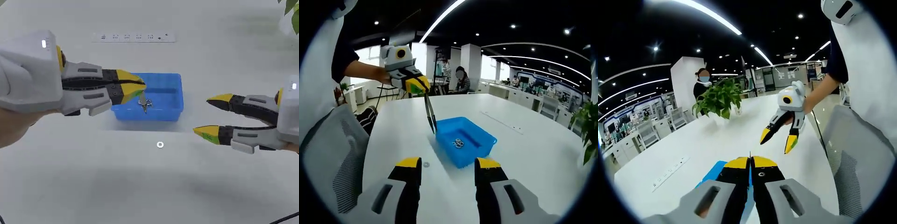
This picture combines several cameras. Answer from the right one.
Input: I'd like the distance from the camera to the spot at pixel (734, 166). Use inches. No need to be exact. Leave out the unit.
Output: 3
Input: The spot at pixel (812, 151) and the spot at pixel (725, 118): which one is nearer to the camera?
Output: spot at pixel (812, 151)
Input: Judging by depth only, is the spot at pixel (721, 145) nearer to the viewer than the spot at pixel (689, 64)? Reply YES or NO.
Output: YES
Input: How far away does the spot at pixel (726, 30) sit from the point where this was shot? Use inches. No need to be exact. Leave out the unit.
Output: 87
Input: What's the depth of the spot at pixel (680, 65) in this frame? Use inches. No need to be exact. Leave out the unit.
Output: 98
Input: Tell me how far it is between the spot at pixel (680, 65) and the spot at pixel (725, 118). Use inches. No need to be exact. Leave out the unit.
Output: 129
